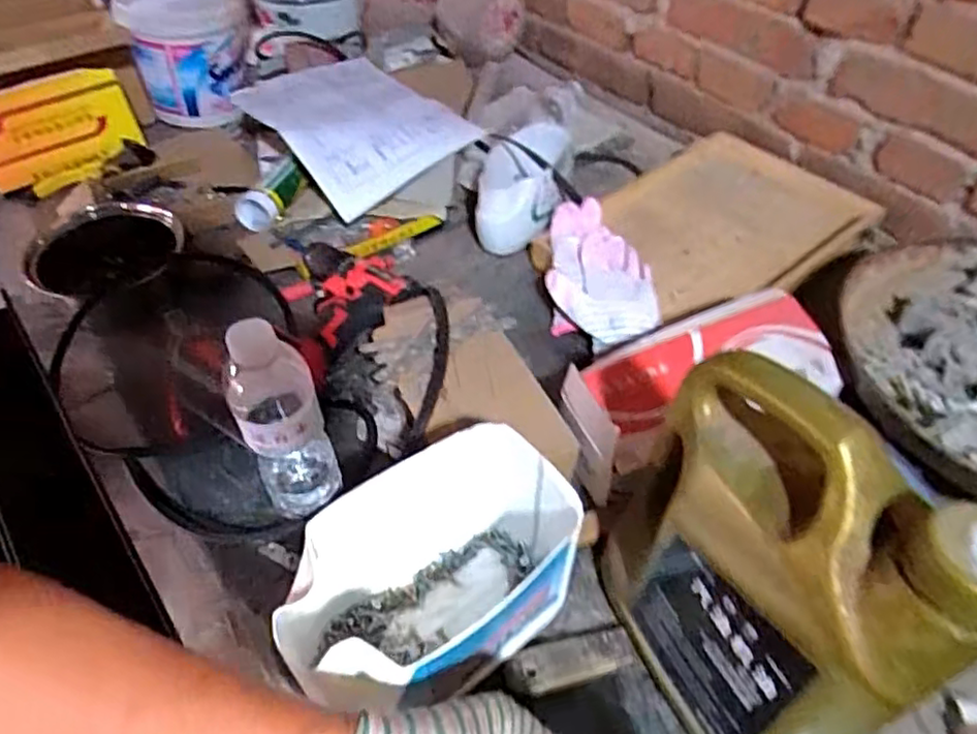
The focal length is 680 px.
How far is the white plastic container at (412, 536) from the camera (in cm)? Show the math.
Endpoints: (291, 674), (572, 486)
Physical size ≈ 24.7 cm
Apparent size = √((572 - 291)² + (674 - 486)²) = 338 px
Distance = focal length · physical size / apparent size = 680 · 24.7 / 338 = 49.7 cm
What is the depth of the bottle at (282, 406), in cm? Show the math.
Endpoints: (248, 318), (308, 516)
Physical size ≈ 16.5 cm
Apparent size = √((308 - 248)² + (516 - 318)²) = 207 px
Distance = focal length · physical size / apparent size = 680 · 16.5 / 207 = 54.2 cm
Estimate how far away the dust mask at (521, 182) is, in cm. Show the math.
Endpoints: (541, 121), (497, 256)
Physical size ≈ 18.2 cm
Apparent size = √((541 - 497)² + (256 - 121)²) = 142 px
Distance = focal length · physical size / apparent size = 680 · 18.2 / 142 = 87.2 cm
